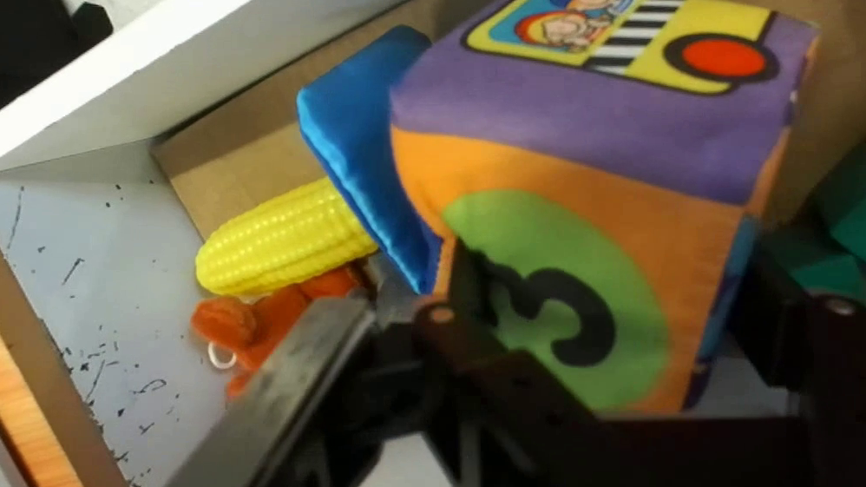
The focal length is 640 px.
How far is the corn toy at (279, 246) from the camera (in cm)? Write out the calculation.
Real size ≈ 3.2 cm
Edges: (261, 203), (295, 283)
Size in pixels = √((295 - 261)² + (283 - 203)²) = 87 px
Distance = focal length · real size / size in pixels = 640 · 3.2 / 87 = 23.5 cm
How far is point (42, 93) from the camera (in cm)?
18.4
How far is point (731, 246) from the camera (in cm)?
12.0
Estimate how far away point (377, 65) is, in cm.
18.1
